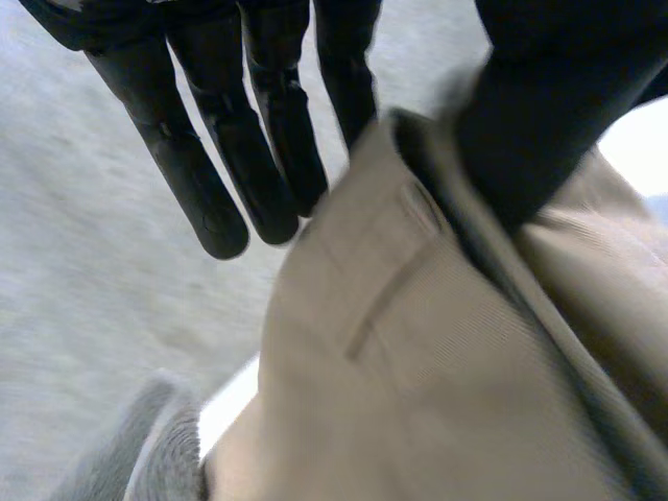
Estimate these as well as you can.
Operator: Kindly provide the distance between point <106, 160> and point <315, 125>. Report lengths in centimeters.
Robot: Best guess: 37.4 centimeters.
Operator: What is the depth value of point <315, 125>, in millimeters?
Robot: Point <315, 125> sits about 792 millimeters away.
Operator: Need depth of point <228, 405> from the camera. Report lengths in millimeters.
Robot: That's 555 millimeters.
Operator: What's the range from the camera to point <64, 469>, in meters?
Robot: 0.514 meters from the camera.
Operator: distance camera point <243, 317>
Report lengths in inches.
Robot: 26.2 inches or so.
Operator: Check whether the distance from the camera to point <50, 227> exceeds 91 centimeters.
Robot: nope
